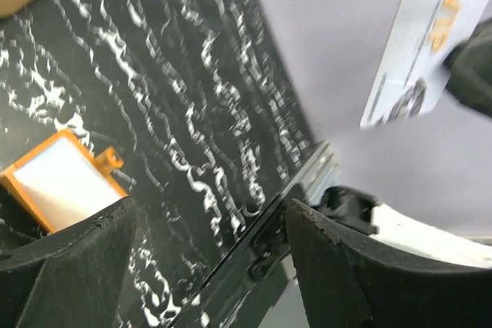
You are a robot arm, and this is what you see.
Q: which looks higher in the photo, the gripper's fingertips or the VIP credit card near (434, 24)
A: The VIP credit card near (434, 24).
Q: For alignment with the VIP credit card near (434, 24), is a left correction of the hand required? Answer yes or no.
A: No.
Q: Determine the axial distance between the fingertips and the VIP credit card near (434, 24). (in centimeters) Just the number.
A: 5.0
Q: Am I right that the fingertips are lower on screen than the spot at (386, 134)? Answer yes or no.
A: Yes.
